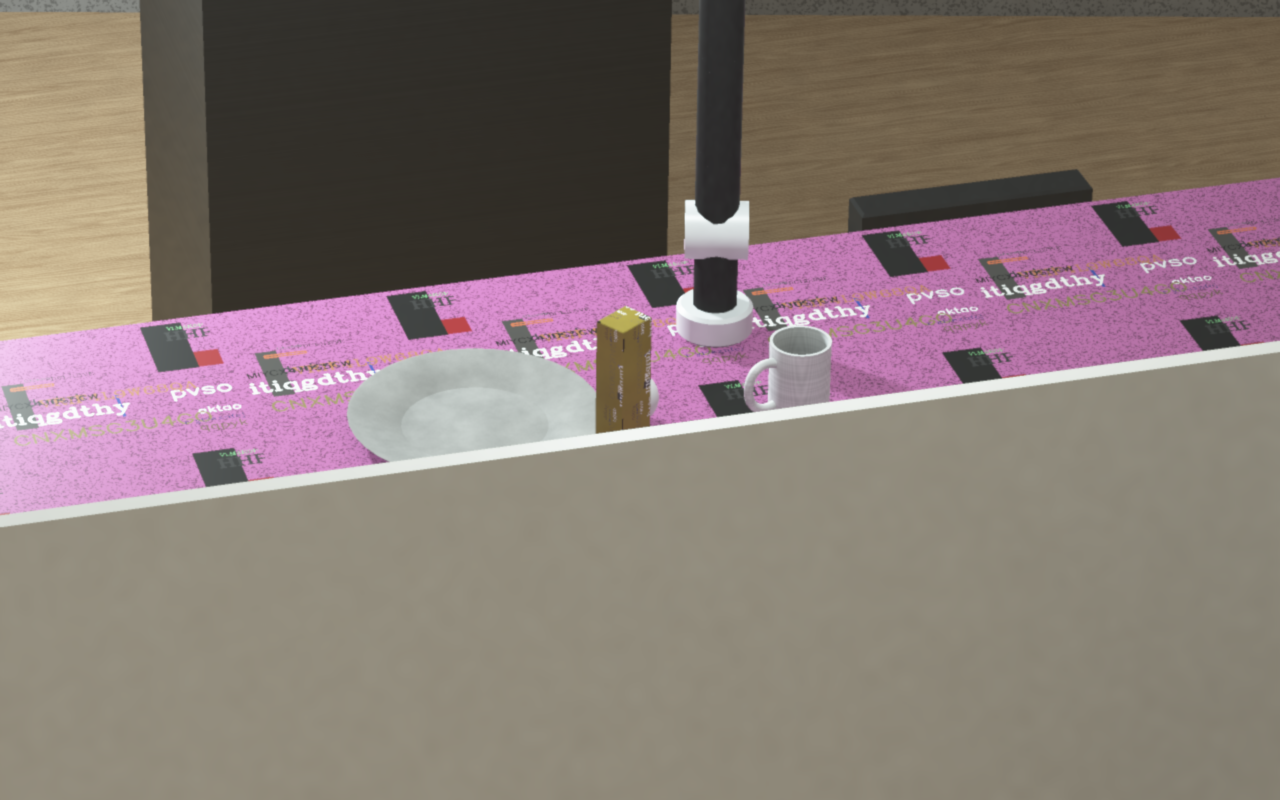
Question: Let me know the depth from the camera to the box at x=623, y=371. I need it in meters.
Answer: Approx. 5.16 m

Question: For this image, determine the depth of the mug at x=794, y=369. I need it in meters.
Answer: Approx. 5.29 m

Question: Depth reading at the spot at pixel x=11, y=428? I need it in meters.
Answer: Approx. 5.31 m

